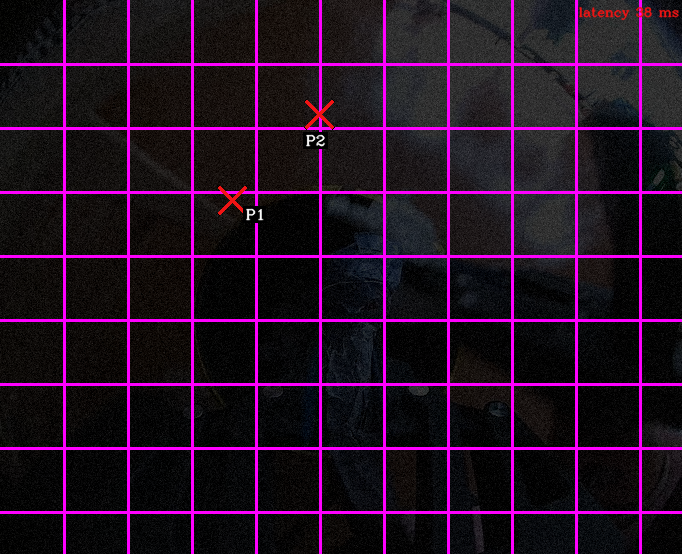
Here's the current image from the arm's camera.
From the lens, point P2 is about 598 millimeters away.
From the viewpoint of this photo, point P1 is 491 millimeters away.
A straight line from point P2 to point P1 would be 336 millimeters long.
